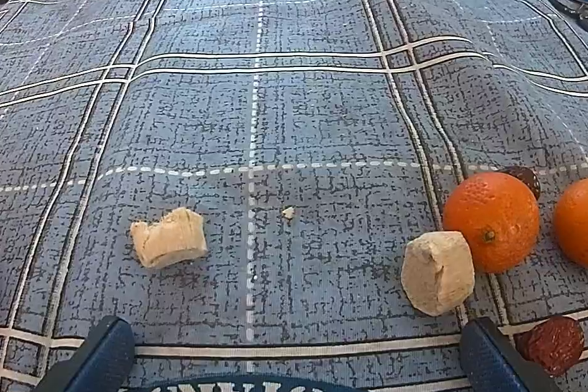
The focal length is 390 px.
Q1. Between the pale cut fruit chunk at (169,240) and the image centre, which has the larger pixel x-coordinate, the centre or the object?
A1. the centre

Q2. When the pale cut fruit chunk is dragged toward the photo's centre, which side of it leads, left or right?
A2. right

